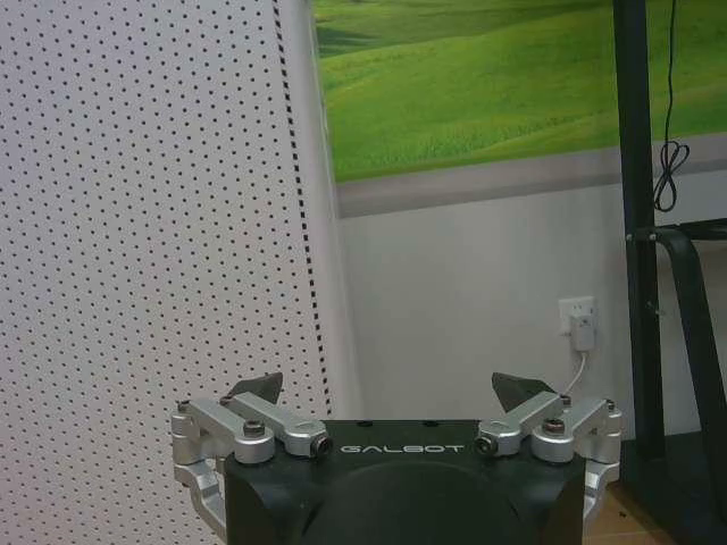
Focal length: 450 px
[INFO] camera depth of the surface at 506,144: 102.2 centimeters
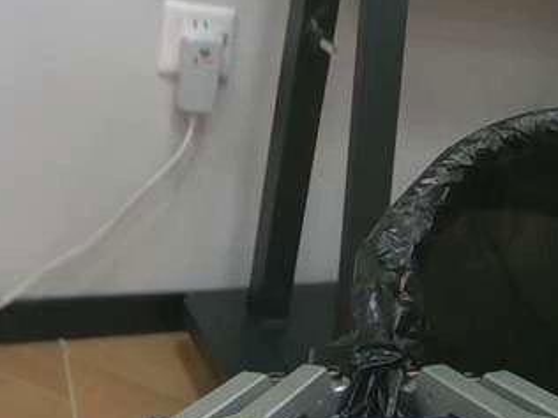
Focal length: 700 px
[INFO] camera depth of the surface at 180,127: 85.4 centimeters
